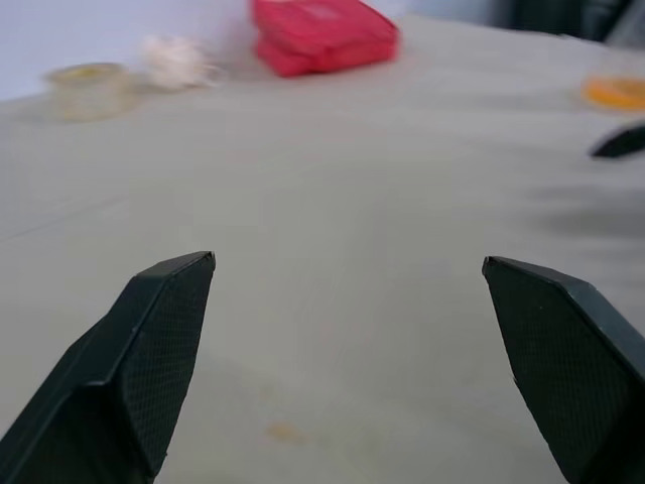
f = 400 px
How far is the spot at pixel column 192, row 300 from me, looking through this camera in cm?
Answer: 8.7
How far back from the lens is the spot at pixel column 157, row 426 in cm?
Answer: 6.8
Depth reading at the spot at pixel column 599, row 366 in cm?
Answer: 6.2
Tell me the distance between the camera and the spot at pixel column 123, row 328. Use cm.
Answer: 6.3
